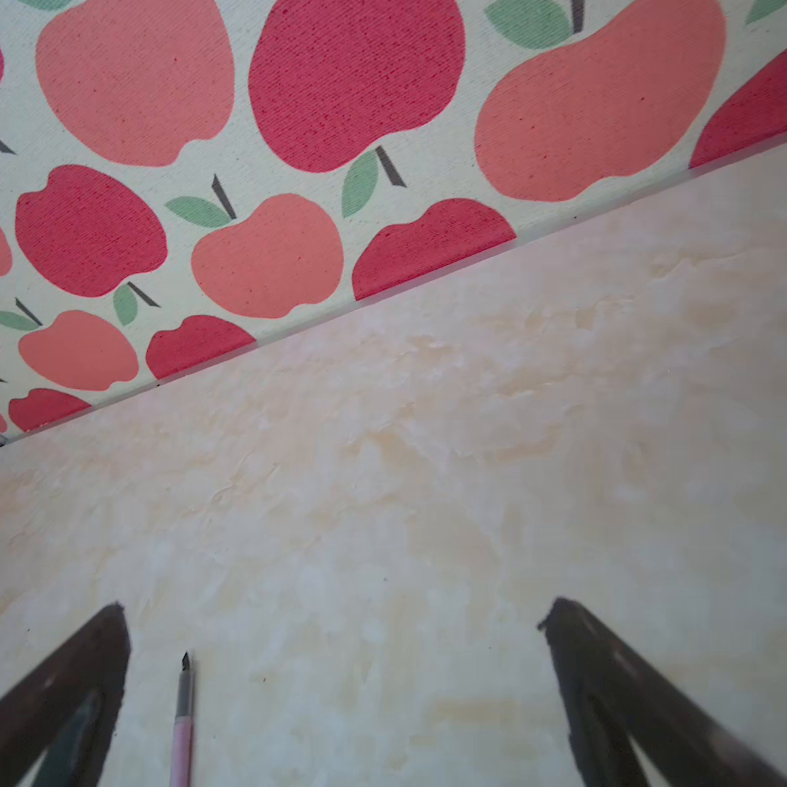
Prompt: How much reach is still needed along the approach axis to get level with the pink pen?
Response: 96mm.

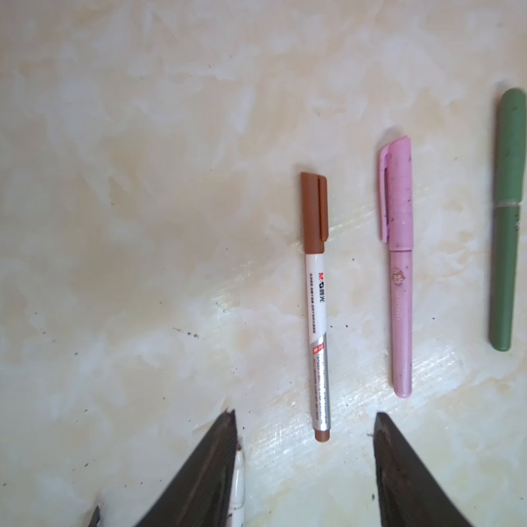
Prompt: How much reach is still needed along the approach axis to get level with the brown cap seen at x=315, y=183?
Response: 96mm.

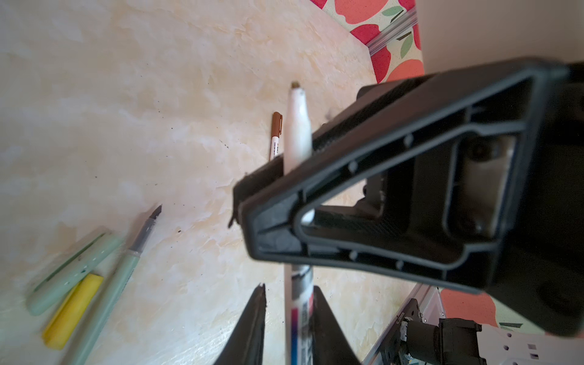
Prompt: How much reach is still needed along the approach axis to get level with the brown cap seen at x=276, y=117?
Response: 264mm.

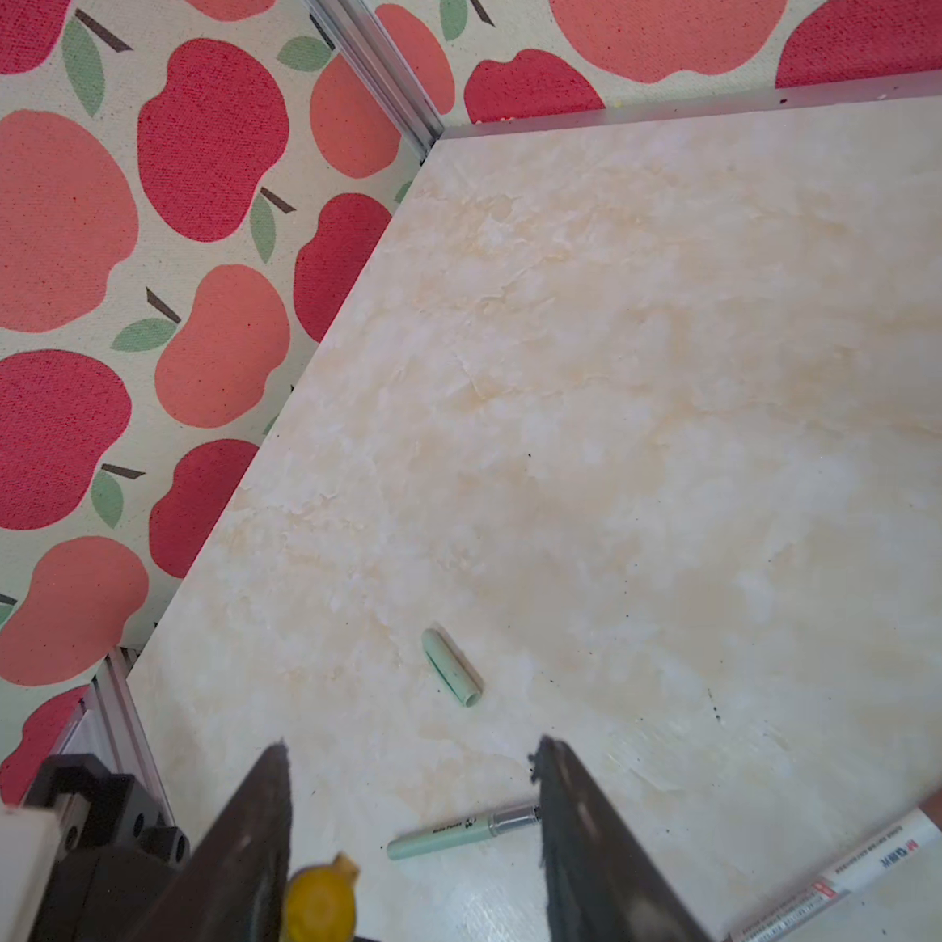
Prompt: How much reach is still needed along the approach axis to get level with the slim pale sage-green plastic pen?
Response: 136mm.

